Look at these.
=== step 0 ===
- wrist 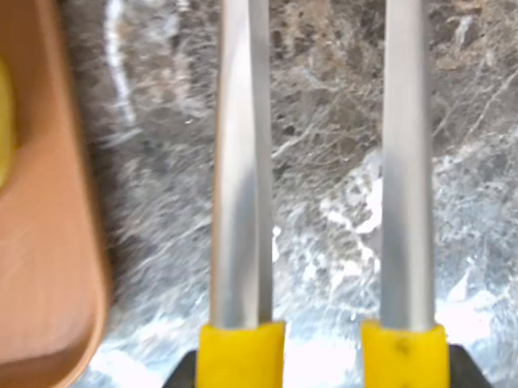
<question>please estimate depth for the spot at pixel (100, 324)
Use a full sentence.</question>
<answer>The spot at pixel (100, 324) sits 184 millimetres from the camera.</answer>
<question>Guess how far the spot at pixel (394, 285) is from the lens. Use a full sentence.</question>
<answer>The distance between the lens and the spot at pixel (394, 285) is 83 millimetres.</answer>
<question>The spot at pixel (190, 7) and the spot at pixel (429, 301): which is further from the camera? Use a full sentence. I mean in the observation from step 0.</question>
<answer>From the camera's viewpoint, the farther of the spot at pixel (190, 7) and the spot at pixel (429, 301) is the spot at pixel (190, 7).</answer>
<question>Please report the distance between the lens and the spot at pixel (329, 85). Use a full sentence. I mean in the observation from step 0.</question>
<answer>The range from the camera to the spot at pixel (329, 85) is 166 millimetres.</answer>
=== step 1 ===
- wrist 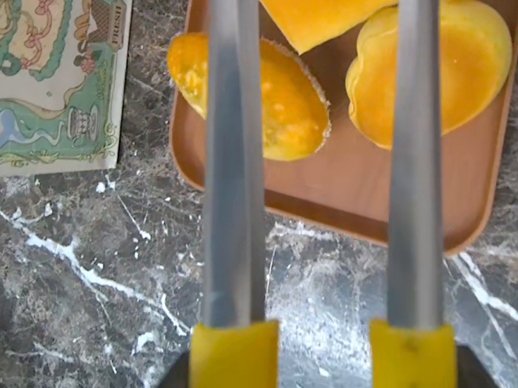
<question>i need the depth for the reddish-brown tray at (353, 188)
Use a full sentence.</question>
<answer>The picture puts the reddish-brown tray at (353, 188) at a depth of 296 millimetres.</answer>
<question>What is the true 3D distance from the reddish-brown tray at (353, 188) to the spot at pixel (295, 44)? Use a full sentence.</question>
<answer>The segment joining the reddish-brown tray at (353, 188) and the spot at pixel (295, 44) has a length of 94 millimetres.</answer>
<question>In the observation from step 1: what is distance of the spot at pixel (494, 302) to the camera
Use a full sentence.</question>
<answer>The camera sees the spot at pixel (494, 302) at a depth of 264 millimetres.</answer>
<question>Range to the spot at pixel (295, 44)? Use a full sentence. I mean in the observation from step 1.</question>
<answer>The distance from the camera to the spot at pixel (295, 44) is 251 millimetres.</answer>
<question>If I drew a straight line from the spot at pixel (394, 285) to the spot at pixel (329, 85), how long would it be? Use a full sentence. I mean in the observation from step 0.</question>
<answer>Measured point to point, the spot at pixel (394, 285) and the spot at pixel (329, 85) are 97 millimetres apart.</answer>
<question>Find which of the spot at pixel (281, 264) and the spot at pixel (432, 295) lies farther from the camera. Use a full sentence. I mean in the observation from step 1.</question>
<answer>Comparing the spot at pixel (432, 295) and the spot at pixel (281, 264), the more distant object is the spot at pixel (281, 264).</answer>
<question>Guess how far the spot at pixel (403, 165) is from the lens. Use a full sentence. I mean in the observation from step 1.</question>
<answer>The spot at pixel (403, 165) is at a depth of 85 millimetres.</answer>
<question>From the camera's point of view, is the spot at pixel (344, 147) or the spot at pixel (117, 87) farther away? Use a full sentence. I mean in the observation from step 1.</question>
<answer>As for the spot at pixel (117, 87) and the spot at pixel (344, 147), the farther away is the spot at pixel (117, 87).</answer>
